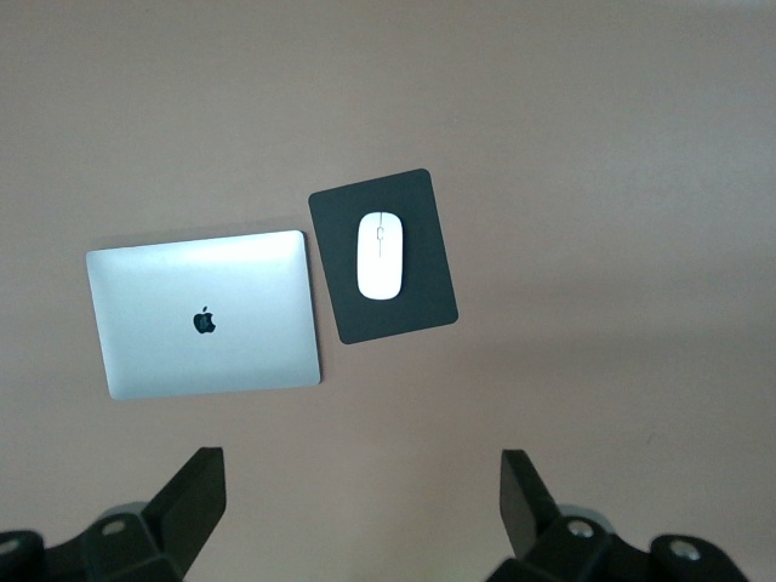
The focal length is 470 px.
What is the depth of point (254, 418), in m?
0.67
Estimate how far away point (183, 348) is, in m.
0.65
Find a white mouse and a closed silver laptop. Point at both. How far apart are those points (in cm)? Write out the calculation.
White mouse: pixel (380, 255), depth: about 60.9 cm
Closed silver laptop: pixel (205, 317), depth: about 64.1 cm
Difference across the image: about 25.3 cm
Depth difference = 64.1 - 60.9 = 3.2 cm
Distance = sqrt(difference across the image^2 + depth difference^2) = sqrt(25.3^2 + 3.2^2) = 25.5 cm
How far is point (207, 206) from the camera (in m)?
0.63
